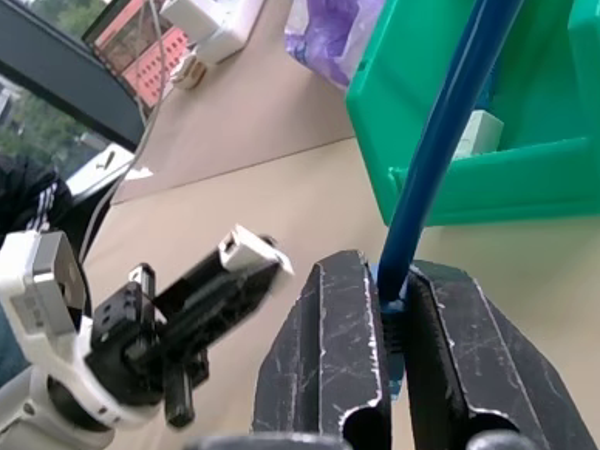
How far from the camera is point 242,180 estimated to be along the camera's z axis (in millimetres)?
485

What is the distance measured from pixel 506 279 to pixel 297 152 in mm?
215

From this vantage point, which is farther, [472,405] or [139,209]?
[139,209]

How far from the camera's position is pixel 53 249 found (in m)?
0.294

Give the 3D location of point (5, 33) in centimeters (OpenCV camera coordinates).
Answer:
(-55.7, -36.2, 120.4)

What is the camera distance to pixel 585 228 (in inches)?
9.51

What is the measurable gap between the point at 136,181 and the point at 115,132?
690 millimetres

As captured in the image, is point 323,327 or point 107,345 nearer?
point 323,327

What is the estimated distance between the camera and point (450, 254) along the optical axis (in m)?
0.288

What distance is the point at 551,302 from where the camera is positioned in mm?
236

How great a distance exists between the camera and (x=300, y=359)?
0.070 meters

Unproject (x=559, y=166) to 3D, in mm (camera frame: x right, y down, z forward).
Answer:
(94, -21, 218)

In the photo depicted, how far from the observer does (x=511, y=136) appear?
288mm

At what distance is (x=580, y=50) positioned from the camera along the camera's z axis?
0.195 meters

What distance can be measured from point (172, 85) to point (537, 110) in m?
0.515

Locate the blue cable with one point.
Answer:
(466, 82)

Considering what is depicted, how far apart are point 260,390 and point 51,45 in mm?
1330

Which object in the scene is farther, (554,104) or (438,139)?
(554,104)
